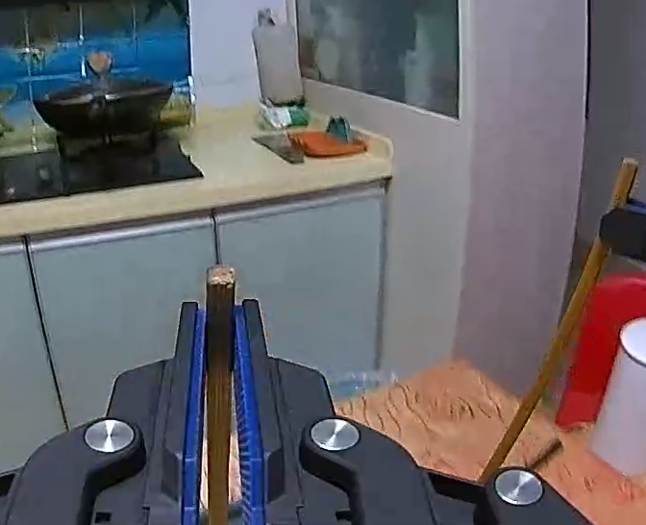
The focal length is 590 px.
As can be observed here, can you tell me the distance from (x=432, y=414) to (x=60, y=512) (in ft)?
2.111

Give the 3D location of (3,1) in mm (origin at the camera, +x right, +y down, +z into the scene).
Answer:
(-744, -610, 1152)

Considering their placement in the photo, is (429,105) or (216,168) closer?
(429,105)

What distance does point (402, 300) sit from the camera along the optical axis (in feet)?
4.330

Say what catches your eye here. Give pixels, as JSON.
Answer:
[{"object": "upright brown chopstick", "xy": [217, 460]}]

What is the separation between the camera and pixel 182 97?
1.545 m

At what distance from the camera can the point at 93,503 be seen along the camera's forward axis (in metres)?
0.069

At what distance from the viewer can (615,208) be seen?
0.205m

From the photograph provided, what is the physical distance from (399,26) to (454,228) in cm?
41.5

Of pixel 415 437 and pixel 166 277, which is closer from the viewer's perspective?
pixel 415 437

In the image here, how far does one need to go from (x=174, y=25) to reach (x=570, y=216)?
3.641ft

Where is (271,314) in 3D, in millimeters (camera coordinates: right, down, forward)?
(-109, 113, 1278)

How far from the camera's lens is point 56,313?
1073 millimetres

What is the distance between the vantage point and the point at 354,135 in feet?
4.407

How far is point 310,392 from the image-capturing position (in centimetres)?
9.6

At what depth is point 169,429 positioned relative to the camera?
3.30 inches

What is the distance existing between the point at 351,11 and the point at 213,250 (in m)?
0.639

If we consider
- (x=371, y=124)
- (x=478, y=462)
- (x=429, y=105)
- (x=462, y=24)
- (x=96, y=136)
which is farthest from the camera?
(x=371, y=124)
